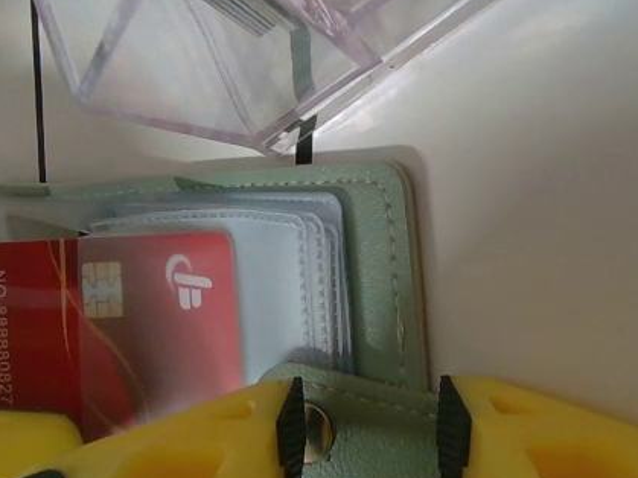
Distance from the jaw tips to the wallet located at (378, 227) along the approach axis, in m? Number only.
0.018
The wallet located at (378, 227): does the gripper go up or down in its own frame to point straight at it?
up
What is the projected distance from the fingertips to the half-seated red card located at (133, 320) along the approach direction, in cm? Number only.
2.8
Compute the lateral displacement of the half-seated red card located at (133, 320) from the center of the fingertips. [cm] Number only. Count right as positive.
-4.8
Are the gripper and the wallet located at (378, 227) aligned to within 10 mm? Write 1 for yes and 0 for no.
0
